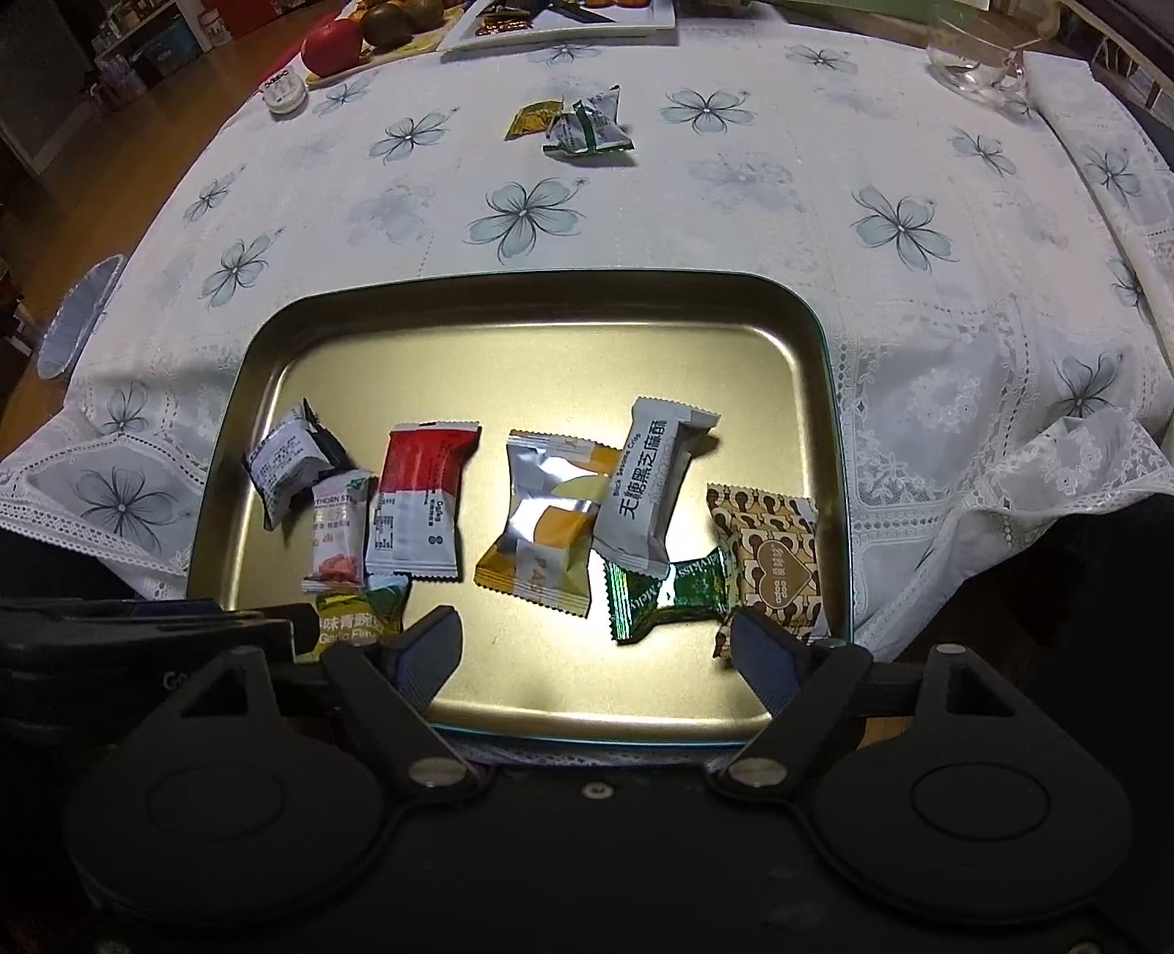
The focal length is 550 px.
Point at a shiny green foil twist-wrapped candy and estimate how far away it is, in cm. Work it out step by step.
Location: (695, 591)
Edge pixels: (608, 602), (727, 589)
Size in the image = √((727 - 608)² + (602 - 589)²) = 120 px
Actual size ≈ 4.8 cm
Depth = focal length × actual size / size in the image = 550 × 4.8 / 120 = 22.0 cm
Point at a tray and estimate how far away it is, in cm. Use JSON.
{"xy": [560, 352], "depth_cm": 27.5}
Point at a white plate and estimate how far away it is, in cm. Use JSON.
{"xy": [552, 28], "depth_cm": 40.8}
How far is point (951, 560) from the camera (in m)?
0.225
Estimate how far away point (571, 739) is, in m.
0.209
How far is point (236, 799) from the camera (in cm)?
4.3
